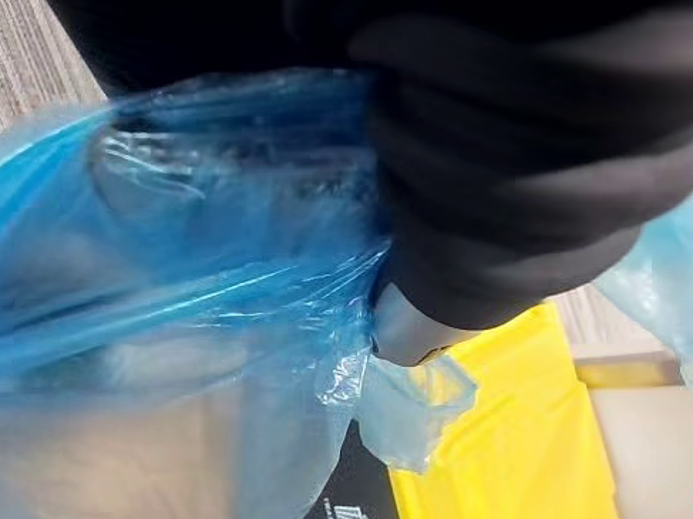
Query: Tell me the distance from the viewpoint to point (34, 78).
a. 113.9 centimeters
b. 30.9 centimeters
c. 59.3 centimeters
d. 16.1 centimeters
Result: c. 59.3 centimeters
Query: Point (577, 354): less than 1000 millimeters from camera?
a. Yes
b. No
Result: a. Yes
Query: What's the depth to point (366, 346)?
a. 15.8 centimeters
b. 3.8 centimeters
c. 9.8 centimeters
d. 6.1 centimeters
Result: c. 9.8 centimeters
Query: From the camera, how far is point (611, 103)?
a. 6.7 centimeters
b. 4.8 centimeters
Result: b. 4.8 centimeters
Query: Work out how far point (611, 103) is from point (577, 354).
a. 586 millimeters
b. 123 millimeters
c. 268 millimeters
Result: a. 586 millimeters
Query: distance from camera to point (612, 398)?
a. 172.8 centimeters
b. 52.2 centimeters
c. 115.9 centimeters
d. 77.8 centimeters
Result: b. 52.2 centimeters
